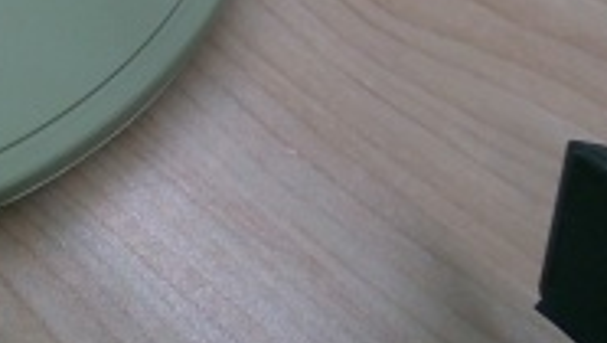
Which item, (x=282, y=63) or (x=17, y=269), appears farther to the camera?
(x=282, y=63)

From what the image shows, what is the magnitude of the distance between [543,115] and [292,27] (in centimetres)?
4.7

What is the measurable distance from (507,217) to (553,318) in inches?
1.28

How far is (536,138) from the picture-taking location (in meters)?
0.134

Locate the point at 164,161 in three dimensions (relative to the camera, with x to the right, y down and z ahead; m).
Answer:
(-0.023, -0.002, 0.116)

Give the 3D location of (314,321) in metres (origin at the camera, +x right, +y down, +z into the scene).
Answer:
(0.001, 0.023, 0.112)

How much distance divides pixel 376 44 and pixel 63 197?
6.3 centimetres

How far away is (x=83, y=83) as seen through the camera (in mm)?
94

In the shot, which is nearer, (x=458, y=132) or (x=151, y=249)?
(x=151, y=249)

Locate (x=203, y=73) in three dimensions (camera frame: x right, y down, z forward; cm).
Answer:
(-1.8, -1.7, 12.5)

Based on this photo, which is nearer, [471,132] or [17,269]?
[17,269]

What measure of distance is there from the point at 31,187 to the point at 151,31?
28 mm

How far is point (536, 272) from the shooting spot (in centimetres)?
12.3

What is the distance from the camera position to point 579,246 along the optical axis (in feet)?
0.295

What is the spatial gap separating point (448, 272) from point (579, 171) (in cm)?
3.6

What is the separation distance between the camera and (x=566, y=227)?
0.092m

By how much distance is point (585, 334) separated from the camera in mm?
91

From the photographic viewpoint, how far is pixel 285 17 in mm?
133

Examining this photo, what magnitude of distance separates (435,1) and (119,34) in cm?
6.9

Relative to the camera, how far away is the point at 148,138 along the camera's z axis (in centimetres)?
11.7

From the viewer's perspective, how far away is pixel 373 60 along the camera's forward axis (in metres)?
0.133
